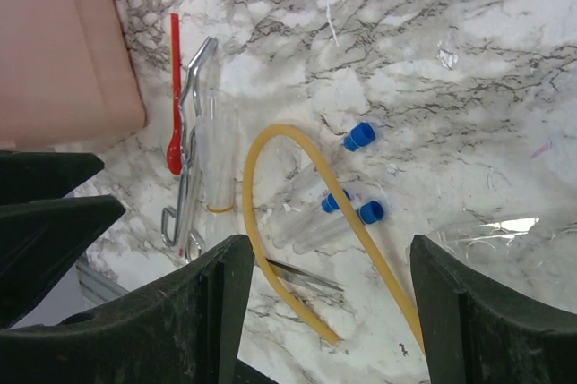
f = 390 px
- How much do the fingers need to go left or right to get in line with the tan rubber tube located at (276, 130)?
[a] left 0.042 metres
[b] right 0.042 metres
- a
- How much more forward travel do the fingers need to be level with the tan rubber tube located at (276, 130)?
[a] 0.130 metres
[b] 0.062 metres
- a
